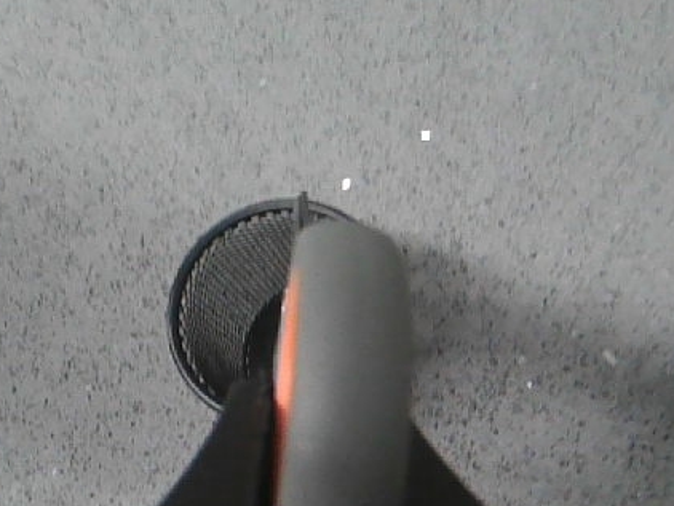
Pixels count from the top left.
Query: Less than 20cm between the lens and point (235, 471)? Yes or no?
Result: yes
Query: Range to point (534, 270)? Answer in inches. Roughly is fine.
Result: about 15in
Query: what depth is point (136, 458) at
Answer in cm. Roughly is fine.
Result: about 38cm
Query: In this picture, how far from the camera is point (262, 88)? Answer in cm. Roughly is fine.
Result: about 44cm
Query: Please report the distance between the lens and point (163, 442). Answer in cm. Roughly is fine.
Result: about 38cm
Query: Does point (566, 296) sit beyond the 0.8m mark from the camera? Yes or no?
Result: no
